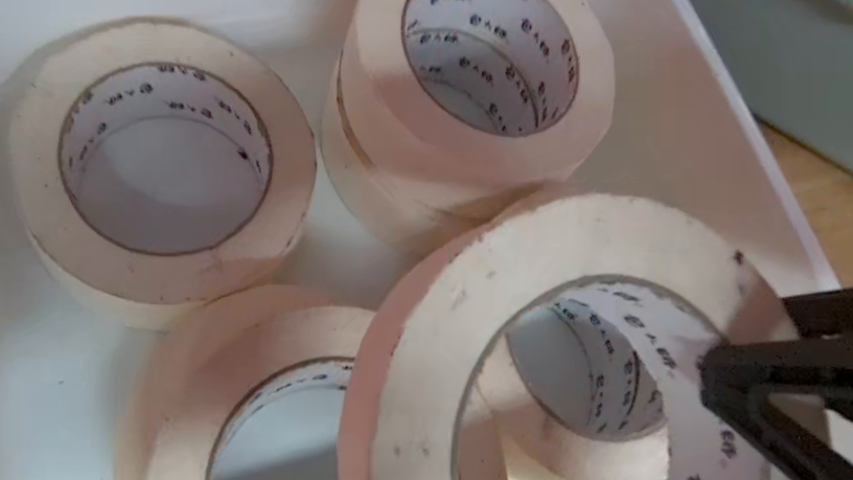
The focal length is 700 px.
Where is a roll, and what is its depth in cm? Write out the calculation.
Position in the image: (132, 73)
Endpoints: (26, 229), (292, 96)
Span in the image = √((292 - 26)² + (229 - 96)²) = 297 px
Actual span ≈ 11.4 cm
Depth = focal length × actual span / span in the image = 700 × 11.4 / 297 = 26.9 cm
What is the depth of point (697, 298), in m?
0.170
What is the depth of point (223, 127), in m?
0.313
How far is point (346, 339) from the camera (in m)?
0.237
